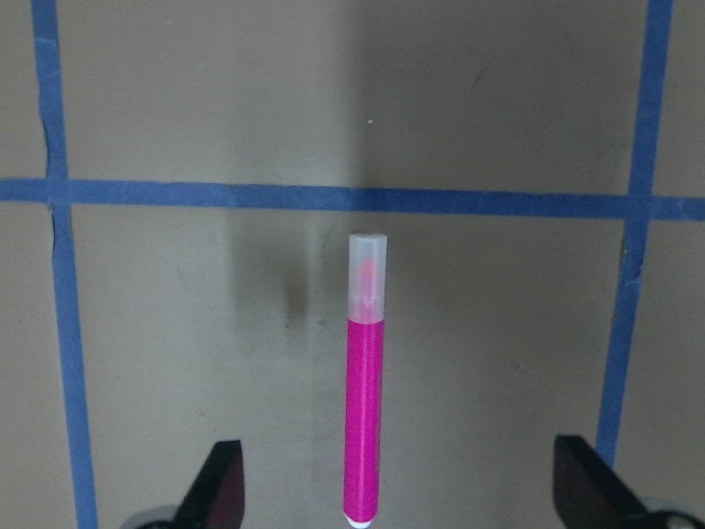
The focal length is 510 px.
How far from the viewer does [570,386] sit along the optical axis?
0.23 metres

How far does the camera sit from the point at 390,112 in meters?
0.20

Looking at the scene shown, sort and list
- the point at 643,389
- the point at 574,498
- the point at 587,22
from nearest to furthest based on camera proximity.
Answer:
the point at 574,498, the point at 587,22, the point at 643,389

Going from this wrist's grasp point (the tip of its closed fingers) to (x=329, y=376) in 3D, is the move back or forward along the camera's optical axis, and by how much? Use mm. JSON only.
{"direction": "forward", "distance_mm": 68}

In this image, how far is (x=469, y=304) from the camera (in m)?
0.22

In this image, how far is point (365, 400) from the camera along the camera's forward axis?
22.1 centimetres

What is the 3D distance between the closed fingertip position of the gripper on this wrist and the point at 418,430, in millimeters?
77

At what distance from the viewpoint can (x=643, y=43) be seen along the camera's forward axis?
0.653 ft

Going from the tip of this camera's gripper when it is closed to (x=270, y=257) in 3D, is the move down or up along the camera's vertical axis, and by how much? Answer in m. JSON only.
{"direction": "up", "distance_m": 0.061}

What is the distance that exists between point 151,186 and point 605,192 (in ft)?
0.61

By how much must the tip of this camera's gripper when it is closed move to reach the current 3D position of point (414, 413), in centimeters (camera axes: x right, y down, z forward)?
(1.4, 0.9, 7.1)

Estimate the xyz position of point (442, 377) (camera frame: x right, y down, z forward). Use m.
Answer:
(0.039, 0.049, 0.228)

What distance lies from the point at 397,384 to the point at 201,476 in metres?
0.12

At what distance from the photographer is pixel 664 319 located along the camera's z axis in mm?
222

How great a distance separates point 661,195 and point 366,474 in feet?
0.56

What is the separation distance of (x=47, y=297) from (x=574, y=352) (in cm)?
23.0

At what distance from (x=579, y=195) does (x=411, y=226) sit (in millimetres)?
70

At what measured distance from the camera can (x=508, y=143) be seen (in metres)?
0.21

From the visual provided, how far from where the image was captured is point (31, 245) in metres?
0.21

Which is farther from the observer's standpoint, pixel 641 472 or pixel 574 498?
pixel 641 472

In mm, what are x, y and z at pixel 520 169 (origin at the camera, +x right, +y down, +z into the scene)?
(67, -40, 209)

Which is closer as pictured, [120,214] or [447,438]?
[120,214]

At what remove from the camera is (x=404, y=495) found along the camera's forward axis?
24.0cm

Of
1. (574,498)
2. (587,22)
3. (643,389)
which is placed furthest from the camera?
(643,389)

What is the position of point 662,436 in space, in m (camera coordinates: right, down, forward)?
(0.141, 0.078, 0.234)

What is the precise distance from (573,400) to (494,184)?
104mm
